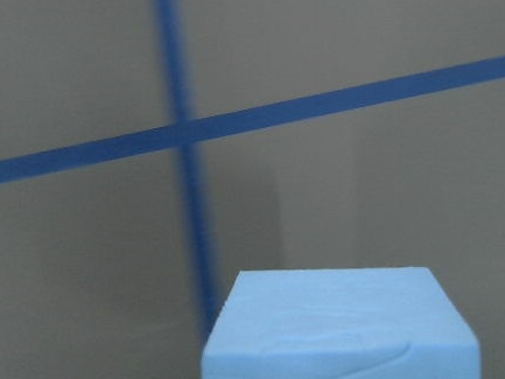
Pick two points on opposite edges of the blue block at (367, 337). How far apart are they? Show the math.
True span ≈ 6.3 cm
Opposite edges: (210, 337), (475, 337)
Apparent span = 475 - 210 = 265 px
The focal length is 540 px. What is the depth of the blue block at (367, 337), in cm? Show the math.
Distance = focal length × true span / apparent span = 540 × 6.3 / 265 = 12.8 cm
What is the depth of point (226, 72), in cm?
24.1
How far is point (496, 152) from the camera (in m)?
0.247
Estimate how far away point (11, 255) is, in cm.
23.4
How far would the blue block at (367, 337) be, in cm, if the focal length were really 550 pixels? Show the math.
Distance = focal length × true span / apparent span = 550 × 6.3 / 265 = 13.1 cm
